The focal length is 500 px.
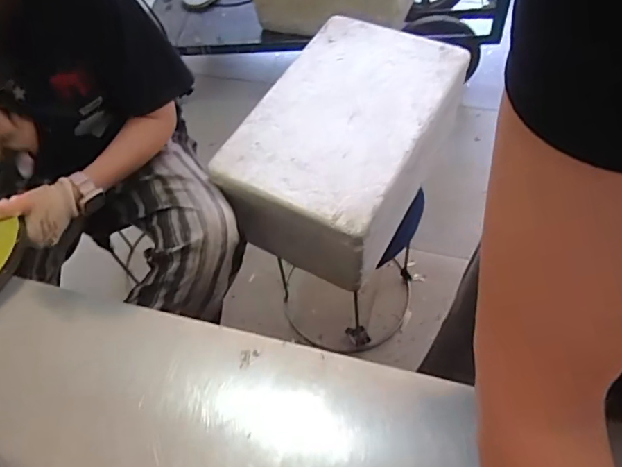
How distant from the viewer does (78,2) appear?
2.403 ft

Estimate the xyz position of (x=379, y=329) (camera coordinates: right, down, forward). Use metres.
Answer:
(0.186, 0.261, 1.371)

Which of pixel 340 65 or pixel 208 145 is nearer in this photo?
pixel 340 65

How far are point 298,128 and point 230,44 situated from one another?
103.6 centimetres

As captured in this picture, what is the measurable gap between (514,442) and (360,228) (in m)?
0.483

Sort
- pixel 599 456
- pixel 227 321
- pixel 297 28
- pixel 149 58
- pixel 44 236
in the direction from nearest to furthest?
1. pixel 599 456
2. pixel 44 236
3. pixel 149 58
4. pixel 227 321
5. pixel 297 28

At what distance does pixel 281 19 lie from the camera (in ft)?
5.409

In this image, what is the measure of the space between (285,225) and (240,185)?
0.099 m

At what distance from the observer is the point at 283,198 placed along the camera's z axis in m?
0.772

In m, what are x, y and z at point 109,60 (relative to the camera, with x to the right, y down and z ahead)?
(-0.341, -0.292, 0.823)

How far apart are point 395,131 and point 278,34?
1.025 metres

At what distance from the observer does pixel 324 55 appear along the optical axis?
965mm

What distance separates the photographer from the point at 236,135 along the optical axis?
85.2 cm

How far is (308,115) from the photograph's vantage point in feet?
2.847

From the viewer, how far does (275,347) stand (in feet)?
1.930

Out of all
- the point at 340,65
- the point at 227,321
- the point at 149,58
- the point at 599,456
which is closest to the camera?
the point at 599,456

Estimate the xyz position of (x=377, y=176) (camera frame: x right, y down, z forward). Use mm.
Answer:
(103, -89, 781)

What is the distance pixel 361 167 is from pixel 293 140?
13.0 cm

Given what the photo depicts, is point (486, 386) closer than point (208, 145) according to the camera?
Yes

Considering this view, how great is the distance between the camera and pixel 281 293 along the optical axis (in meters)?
1.469

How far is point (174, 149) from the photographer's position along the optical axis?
3.139ft

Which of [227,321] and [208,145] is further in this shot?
[208,145]

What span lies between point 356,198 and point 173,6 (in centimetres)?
156.6
